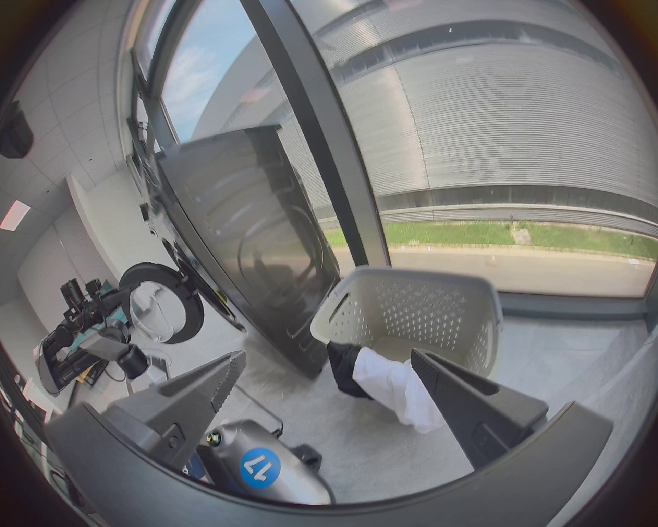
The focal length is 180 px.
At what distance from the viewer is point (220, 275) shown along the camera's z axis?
0.367 meters

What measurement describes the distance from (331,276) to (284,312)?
25.9cm

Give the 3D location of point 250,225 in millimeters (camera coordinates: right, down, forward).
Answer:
(-200, -96, 432)

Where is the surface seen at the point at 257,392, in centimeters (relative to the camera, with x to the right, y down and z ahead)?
(-31.0, 57.2, 64.4)

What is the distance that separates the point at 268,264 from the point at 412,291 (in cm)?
40.1

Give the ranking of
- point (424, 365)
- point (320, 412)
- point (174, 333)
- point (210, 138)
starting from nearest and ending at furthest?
point (424, 365)
point (210, 138)
point (320, 412)
point (174, 333)

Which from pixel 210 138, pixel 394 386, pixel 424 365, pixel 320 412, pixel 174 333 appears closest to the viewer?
pixel 424 365

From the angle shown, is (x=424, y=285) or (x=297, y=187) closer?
(x=424, y=285)

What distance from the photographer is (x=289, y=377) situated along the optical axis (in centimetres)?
67.0

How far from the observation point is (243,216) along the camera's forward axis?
416mm

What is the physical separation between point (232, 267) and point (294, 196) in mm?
302

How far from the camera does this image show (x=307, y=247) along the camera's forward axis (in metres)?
0.604

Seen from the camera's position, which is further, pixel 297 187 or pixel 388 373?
pixel 297 187

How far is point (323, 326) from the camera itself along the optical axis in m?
0.440

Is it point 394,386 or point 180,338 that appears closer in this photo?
point 394,386

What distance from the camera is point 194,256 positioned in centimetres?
32.2

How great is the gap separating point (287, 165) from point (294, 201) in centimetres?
12.3

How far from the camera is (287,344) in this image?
521 millimetres

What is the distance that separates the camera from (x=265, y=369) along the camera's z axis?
74.3 centimetres

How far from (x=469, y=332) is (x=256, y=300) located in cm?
58.0

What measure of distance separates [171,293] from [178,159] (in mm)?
653

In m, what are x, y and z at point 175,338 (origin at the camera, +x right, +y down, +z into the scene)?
(-0.733, 0.364, 0.653)

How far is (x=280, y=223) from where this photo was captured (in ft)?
1.678
